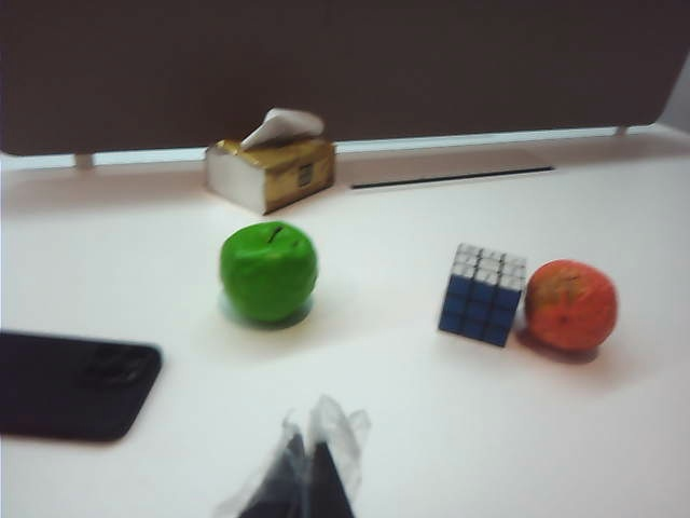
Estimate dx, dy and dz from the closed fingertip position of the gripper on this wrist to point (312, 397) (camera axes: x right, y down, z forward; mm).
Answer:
(-20, 58, 247)

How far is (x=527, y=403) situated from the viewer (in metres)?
0.358

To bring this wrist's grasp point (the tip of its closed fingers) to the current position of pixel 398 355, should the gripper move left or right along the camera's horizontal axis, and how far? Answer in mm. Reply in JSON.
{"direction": "right", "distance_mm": 44}

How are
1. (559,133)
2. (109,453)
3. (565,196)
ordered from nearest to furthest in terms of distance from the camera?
(109,453), (565,196), (559,133)

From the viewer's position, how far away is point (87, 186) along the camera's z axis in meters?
0.588

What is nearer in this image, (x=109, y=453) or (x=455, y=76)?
(x=109, y=453)

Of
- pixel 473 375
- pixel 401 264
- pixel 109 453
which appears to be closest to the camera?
pixel 109 453

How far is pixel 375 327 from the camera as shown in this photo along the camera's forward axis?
1.361ft

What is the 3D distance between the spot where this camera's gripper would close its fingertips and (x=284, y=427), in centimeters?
23.8

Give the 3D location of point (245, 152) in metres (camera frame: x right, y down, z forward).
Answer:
(-0.124, -0.123, 0.559)

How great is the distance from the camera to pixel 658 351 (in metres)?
0.424

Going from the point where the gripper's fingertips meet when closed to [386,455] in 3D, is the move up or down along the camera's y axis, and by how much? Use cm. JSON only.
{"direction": "down", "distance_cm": 8.5}

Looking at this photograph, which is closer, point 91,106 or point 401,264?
point 401,264

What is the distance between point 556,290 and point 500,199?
32.0 centimetres

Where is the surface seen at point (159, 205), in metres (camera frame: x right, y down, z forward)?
(-0.225, -0.063, 0.565)

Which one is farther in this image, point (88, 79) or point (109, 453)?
point (88, 79)

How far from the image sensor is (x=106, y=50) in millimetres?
563

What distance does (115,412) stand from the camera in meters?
0.305

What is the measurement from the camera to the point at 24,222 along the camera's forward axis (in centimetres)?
50.3

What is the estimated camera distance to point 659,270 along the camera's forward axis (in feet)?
1.796

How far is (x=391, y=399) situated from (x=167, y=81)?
48.5cm

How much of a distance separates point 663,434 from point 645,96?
854 mm

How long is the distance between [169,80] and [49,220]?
0.223 meters

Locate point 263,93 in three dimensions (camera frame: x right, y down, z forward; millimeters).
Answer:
(-123, -226, 664)

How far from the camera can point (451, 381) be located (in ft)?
1.209

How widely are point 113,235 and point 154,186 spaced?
12.6 centimetres

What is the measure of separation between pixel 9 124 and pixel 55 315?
0.309 meters
